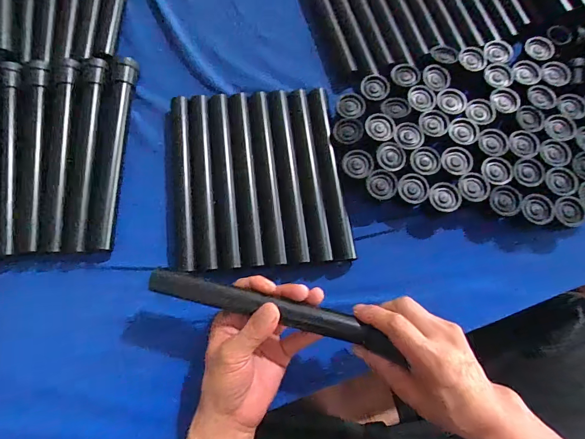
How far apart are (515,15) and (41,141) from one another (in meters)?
0.629

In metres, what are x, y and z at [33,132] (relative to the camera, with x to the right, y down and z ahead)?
(-0.312, -0.105, 0.435)

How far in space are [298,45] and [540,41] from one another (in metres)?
0.306

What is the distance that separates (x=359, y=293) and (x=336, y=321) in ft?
0.253

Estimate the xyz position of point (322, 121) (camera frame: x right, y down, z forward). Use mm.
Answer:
(37, -120, 443)

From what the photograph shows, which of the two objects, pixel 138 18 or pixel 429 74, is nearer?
pixel 429 74

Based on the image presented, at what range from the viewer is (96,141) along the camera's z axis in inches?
17.17

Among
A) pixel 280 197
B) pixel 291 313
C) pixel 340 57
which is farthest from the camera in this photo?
pixel 340 57

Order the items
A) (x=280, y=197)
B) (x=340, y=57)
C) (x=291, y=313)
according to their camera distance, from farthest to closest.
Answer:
(x=340, y=57) → (x=280, y=197) → (x=291, y=313)

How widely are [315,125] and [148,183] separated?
0.707 feet

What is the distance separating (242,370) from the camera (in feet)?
1.059

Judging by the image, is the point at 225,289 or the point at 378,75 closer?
the point at 225,289

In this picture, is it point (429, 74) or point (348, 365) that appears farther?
point (429, 74)

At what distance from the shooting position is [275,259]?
0.398m

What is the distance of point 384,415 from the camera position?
49.6cm

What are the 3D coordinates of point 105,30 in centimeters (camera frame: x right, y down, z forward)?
(-25.1, -25.4, 48.3)

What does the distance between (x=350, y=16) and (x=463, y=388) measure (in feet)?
1.512

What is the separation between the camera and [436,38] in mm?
470

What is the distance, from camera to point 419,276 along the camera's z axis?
412 millimetres

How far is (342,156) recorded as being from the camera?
1.386 ft

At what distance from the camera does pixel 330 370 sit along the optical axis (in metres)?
0.375

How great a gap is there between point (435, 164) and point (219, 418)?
0.345 meters

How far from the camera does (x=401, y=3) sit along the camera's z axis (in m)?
0.497
